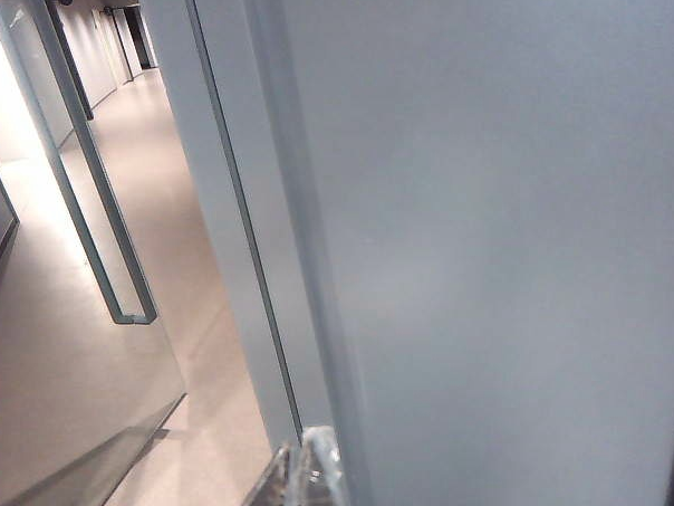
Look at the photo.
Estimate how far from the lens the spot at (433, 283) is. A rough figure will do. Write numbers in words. Twenty-seven centimetres.
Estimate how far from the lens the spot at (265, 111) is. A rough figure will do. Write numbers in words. Twenty-three centimetres.
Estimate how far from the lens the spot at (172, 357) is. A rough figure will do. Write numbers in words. Two hundred centimetres.
